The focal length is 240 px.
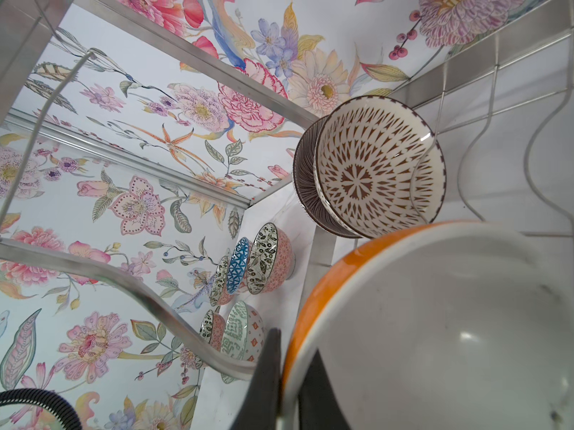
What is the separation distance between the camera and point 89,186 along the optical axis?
669 mm

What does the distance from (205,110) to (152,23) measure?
0.275 metres

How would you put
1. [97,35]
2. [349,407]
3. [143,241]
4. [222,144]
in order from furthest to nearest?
[143,241]
[222,144]
[97,35]
[349,407]

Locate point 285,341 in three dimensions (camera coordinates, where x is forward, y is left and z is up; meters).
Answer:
(0.384, 0.003, -0.184)

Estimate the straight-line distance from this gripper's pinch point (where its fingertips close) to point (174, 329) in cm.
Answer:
14.6

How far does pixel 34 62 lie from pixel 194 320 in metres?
0.722

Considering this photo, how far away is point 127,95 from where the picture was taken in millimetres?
477

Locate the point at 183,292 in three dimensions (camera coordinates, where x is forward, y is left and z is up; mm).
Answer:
(750, 317, -221)

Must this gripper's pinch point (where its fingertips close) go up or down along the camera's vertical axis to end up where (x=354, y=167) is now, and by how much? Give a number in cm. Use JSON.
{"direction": "up", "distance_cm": 9.1}

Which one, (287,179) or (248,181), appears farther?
(248,181)

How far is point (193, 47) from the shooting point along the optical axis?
221mm

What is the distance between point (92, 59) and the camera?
1.340ft

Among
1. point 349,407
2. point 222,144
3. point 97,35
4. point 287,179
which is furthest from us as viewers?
point 287,179

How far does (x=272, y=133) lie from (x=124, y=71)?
0.284 metres

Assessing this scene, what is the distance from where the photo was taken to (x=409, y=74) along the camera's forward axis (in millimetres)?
309

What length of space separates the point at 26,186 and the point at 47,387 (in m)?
0.460

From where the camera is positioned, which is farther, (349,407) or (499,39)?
(499,39)

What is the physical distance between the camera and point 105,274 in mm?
188

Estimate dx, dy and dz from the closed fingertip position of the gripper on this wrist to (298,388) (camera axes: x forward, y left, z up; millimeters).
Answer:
(-29, -4, 2)

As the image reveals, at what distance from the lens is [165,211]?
2.476 feet

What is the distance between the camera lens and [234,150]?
58.3 centimetres

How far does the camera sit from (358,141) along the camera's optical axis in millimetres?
230

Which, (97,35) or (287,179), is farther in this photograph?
(287,179)

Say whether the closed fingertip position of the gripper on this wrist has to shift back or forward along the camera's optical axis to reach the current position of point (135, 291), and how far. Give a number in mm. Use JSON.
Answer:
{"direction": "forward", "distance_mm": 97}

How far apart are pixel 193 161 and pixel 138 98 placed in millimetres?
217

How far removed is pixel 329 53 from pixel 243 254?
425mm

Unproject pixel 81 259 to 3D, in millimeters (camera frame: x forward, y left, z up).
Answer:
(184, 155, -32)
